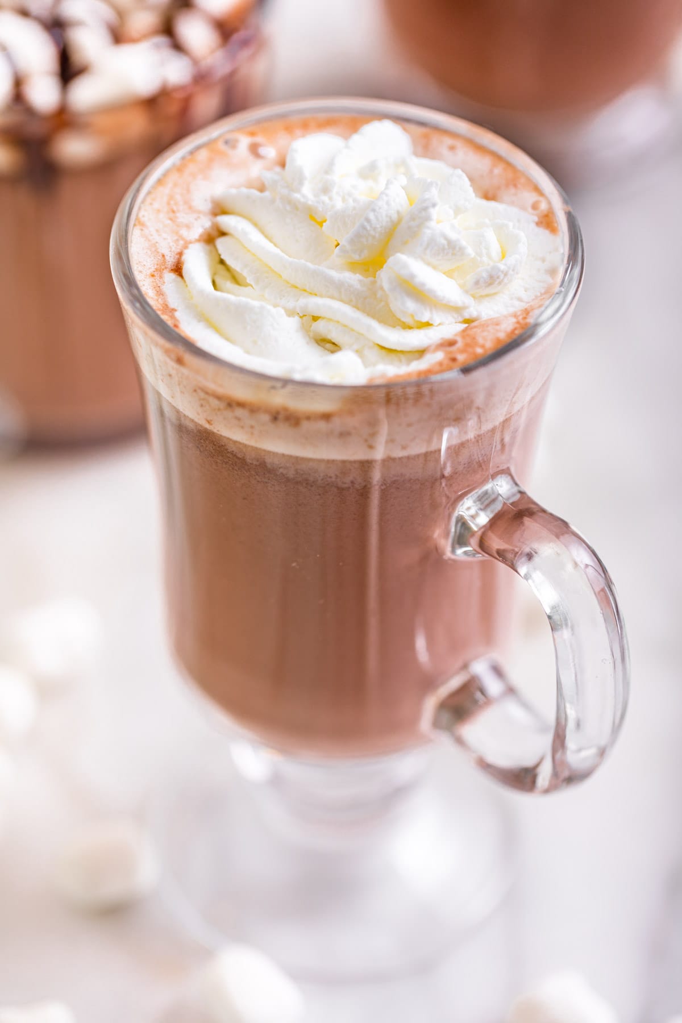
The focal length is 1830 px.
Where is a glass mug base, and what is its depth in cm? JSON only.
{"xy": [332, 857], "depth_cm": 38.2}
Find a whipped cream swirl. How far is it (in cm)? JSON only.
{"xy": [356, 262], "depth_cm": 29.5}
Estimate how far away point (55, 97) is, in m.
0.378
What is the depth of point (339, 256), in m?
0.293
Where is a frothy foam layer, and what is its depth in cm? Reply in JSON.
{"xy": [328, 404], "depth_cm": 27.6}
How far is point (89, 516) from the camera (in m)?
0.439
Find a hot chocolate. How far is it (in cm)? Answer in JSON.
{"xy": [359, 416], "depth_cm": 27.8}
